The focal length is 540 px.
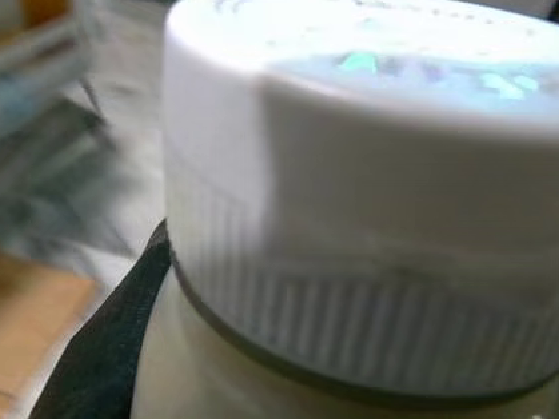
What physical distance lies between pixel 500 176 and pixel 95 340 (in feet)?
0.166

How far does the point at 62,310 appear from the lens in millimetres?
976

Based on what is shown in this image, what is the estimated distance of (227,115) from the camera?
0.062 metres

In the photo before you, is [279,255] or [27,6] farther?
[27,6]

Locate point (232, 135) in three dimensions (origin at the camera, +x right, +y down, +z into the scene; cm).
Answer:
(-0.5, -0.9, 6.3)

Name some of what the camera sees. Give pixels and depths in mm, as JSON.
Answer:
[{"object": "white ribbed lid", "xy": [419, 168], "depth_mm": 56}]

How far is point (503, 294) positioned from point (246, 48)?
0.137 feet

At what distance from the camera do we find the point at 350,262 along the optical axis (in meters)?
0.061

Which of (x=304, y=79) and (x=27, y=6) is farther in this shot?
(x=27, y=6)

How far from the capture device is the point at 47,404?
0.060m

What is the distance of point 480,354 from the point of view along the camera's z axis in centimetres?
6.5

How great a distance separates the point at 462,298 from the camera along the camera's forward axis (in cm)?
6.2

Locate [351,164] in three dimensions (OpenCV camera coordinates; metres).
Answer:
(0.008, -0.005, 0.057)

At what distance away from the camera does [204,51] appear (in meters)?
0.064

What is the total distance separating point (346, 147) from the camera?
5.6 cm
